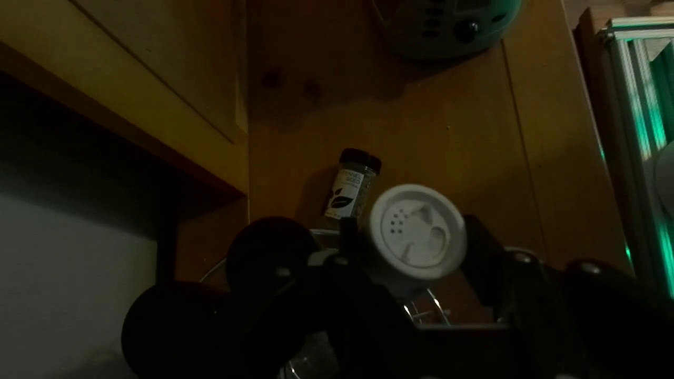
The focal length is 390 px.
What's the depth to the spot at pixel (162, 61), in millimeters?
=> about 280 millimeters
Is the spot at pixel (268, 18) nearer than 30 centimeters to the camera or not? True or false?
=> false
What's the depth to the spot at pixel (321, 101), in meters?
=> about 0.456 meters
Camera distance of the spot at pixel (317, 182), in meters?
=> about 0.432 meters
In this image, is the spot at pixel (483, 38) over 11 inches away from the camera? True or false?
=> true
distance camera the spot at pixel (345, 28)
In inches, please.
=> about 18.9 inches
